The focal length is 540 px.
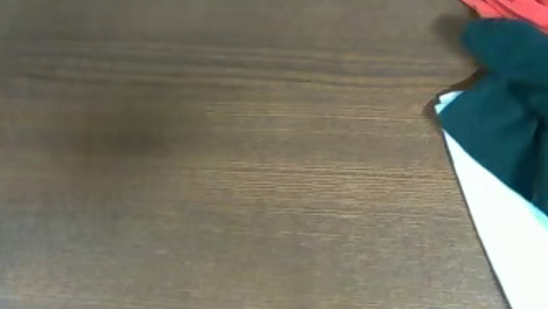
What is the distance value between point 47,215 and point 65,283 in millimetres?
55

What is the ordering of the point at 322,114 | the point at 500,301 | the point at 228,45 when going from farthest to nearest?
1. the point at 228,45
2. the point at 322,114
3. the point at 500,301

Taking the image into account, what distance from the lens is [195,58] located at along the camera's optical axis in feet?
1.480

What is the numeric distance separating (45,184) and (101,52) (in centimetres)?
11.8

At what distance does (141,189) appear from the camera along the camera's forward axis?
16.49 inches

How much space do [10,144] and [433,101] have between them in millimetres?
336

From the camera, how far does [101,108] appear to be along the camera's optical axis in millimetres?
449

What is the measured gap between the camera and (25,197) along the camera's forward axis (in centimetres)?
43.2

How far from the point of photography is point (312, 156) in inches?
15.96

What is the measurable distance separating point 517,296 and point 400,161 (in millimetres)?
125

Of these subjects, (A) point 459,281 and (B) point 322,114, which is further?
(B) point 322,114

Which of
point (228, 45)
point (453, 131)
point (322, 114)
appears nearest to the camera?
point (453, 131)

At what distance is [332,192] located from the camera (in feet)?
1.290

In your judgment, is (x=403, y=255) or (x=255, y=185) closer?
(x=403, y=255)

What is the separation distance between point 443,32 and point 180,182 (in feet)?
0.784

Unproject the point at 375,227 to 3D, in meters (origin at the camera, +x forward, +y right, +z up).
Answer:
(0.379, 0.074, -0.052)

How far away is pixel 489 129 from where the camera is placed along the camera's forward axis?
0.371m

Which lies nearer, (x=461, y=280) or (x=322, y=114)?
(x=461, y=280)

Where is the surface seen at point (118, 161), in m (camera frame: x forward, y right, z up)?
(0.430, -0.119, -0.006)

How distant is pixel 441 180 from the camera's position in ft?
1.254

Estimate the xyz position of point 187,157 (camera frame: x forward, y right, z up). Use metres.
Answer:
(0.422, -0.065, -0.003)

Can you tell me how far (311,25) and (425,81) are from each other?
10.6cm

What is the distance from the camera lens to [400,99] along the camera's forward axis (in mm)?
409
